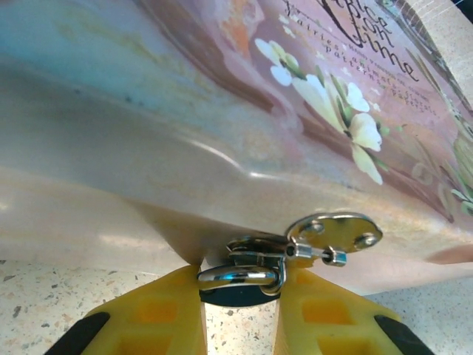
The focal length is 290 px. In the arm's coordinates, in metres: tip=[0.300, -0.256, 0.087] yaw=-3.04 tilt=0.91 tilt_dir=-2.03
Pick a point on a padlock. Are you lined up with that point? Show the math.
Padlock: at (238, 282)
Spot straight below the gripper: (161, 271)
Offset right in the image: about -0.015 m (measured in the arm's xy plane; from this camera angle, the point appears right of the landing spot)
Offset up in the image: about 0.003 m
Image right, in the arm's axes = (cos(yaw), sin(yaw)) = (cos(-3.04), sin(-3.04)) = (-0.995, -0.101)
Image up, in the arm's axes = (-sin(yaw), cos(yaw)) = (0.101, -0.995)
Move = offset right * image right + offset up * image up = -0.015 * (-0.995, -0.101) + 0.003 * (0.101, -0.995) = (0.015, -0.001) m
Goal = tip + move = (0.300, -0.256) + (0.015, -0.001) = (0.315, -0.257) m
Length of the move = sqrt(0.015^2 + (-0.001)^2) = 0.015 m
Lined up (within 0.02 m)? 0.015 < 0.02, so yes
